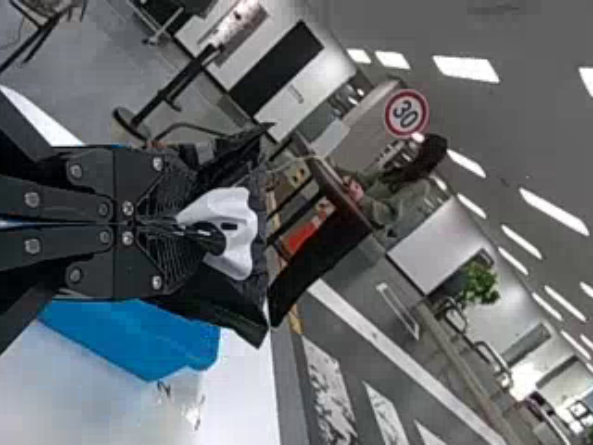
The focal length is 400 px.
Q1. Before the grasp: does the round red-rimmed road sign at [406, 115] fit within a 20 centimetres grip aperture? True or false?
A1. False

